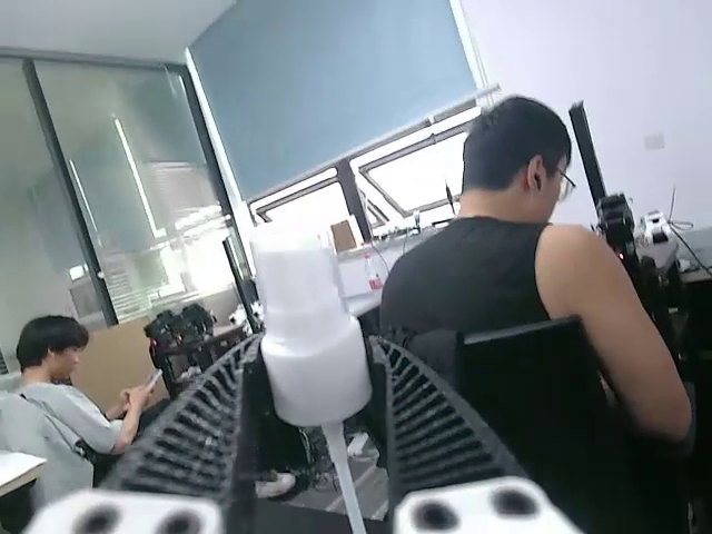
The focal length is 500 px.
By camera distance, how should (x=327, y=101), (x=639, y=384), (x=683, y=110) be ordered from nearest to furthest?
1. (x=639, y=384)
2. (x=683, y=110)
3. (x=327, y=101)

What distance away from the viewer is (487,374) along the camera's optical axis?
740 millimetres

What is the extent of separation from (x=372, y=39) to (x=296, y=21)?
64.3 cm

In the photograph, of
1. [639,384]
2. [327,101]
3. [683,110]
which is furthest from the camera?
[327,101]

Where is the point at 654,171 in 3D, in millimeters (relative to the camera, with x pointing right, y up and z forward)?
(1362, 449, 2365)

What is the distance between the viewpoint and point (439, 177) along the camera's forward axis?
296.2 centimetres

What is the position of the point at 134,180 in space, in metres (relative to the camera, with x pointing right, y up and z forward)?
(-1.803, 0.679, 3.944)

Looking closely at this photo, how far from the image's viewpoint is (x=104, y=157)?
12.606 ft

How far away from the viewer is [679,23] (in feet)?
7.19

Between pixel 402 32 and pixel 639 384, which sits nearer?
pixel 639 384

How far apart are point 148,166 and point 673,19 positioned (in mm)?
3602

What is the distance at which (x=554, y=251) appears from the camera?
73.9 centimetres

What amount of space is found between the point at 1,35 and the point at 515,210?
12.989 feet

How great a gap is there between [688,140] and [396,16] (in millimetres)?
1716

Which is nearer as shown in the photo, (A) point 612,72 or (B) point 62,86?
(A) point 612,72

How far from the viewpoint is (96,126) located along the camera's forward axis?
3.84 metres

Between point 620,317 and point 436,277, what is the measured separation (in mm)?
284

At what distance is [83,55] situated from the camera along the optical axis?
3.86 metres

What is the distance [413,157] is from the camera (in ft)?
9.95

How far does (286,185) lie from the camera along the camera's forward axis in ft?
12.35

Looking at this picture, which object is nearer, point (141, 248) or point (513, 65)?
point (513, 65)

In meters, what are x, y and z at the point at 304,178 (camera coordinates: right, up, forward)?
(-0.435, 0.644, 3.627)

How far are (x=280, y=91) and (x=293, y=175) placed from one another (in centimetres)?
59.3
